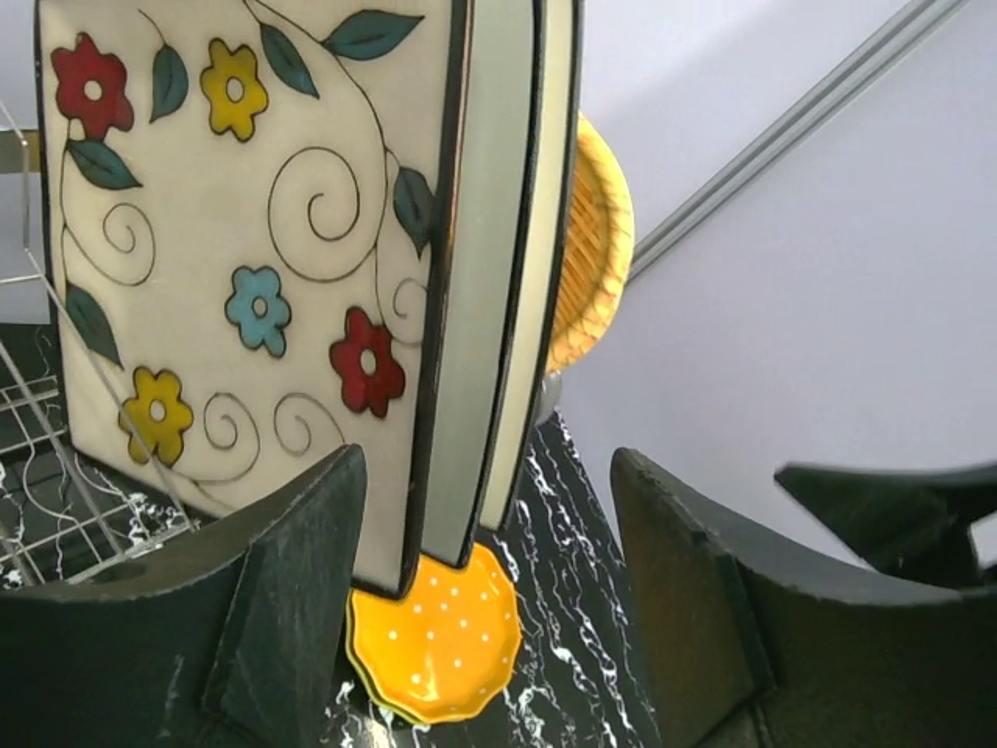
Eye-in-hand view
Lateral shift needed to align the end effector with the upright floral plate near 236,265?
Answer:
10 cm to the left.
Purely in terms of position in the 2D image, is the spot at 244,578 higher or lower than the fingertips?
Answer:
Lower.
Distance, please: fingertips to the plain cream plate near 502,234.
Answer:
9 cm.
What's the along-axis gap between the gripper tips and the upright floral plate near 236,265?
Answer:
11 cm.
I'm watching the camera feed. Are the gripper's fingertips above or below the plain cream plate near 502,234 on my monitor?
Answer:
Below.
